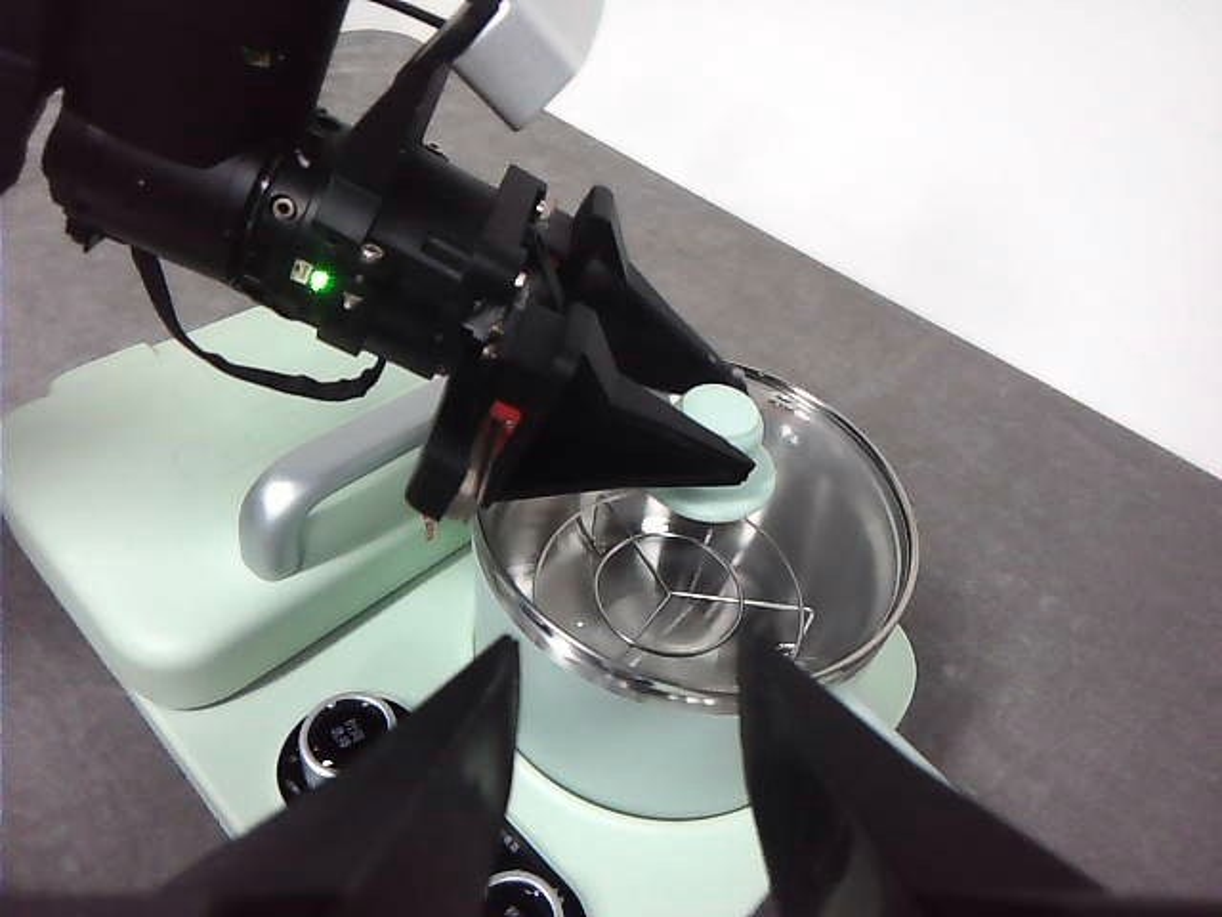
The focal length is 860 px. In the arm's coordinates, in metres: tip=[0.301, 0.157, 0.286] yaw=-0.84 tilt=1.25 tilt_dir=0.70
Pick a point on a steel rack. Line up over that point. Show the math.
Steel rack: pixel (659, 583)
Spot straight below the gripper: below the picture
Error right in the picture ≈ 0.032 m
Error up in the picture ≈ 0.172 m
Picture right, in the arm's axes = (cos(yaw), sin(yaw)) = (cos(-0.84), sin(-0.84)) = (0.667, -0.745)
Picture up, in the arm's axes = (-sin(yaw), cos(yaw)) = (0.745, 0.667)
Move = error right × picture right + error up × picture up = 0.032 × (0.667, -0.745) + 0.172 × (0.745, 0.667) = (0.149, 0.091) m
Target = tip + move = (0.301, 0.157) + (0.149, 0.091) = (0.450, 0.248) m
Length of the move = √(0.149² + 0.091²) = 0.175 m
Lined up already (within 0.02 m)? 0.175 ≥ 0.02, so no
